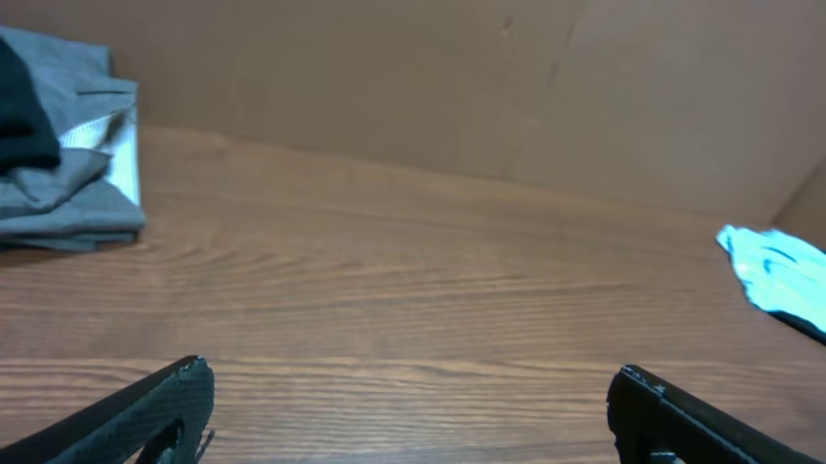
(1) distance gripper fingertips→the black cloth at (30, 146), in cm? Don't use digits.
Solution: thirty-six centimetres
